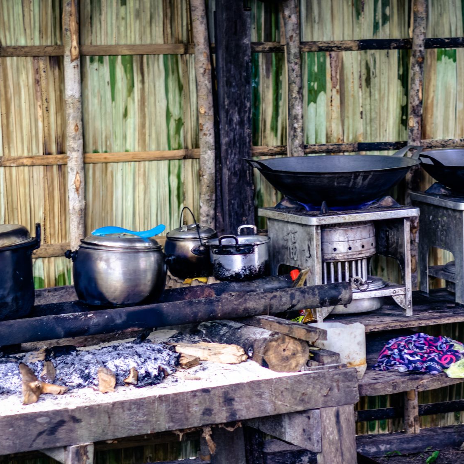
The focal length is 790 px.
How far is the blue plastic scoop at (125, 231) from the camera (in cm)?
342.6
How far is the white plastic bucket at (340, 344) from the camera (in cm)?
362.9
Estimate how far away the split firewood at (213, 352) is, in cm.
322.1
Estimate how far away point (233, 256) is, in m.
3.822
